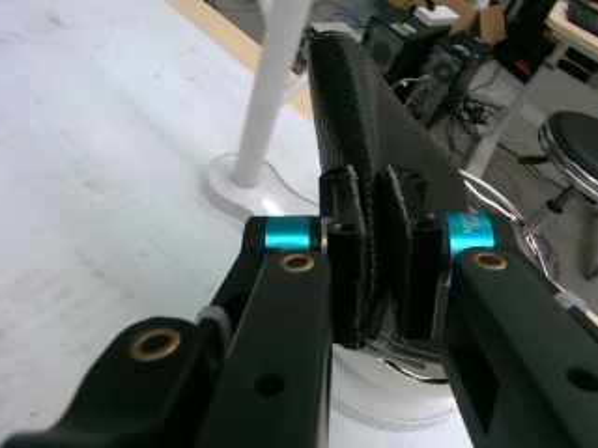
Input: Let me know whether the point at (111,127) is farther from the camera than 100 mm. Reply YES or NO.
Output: YES
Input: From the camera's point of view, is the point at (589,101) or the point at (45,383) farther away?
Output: the point at (589,101)
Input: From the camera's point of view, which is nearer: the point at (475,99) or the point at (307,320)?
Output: the point at (307,320)
